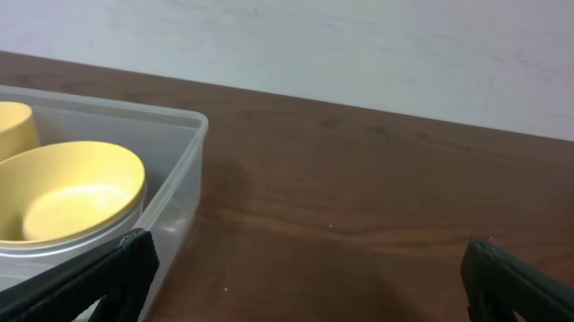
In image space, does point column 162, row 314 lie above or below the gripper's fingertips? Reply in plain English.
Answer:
In the picture, point column 162, row 314 is below the gripper's fingertips.
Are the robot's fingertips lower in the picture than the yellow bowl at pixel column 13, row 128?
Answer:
Yes.
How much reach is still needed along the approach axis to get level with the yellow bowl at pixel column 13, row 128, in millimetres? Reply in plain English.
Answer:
Measured along the approach axis, the fingertips are short of the yellow bowl at pixel column 13, row 128 by 173 millimetres.
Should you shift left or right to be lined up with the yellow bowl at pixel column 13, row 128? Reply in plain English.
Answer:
Relative to my fingers, the yellow bowl at pixel column 13, row 128 is on my left.
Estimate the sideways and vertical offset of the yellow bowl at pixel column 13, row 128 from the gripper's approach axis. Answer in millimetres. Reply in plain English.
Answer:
In the gripper frame, pointing the fingers straight at the yellow bowl at pixel column 13, row 128 calls for a shift of 244 millimetres to the left and 29 millimetres down.
